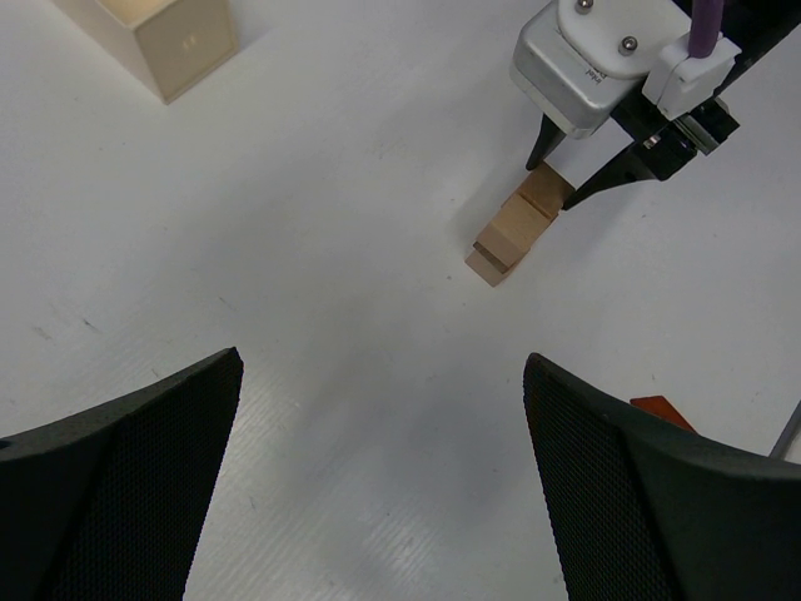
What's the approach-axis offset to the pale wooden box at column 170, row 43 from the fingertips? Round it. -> 26 cm
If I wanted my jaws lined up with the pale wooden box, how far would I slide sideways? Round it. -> left by 15 cm
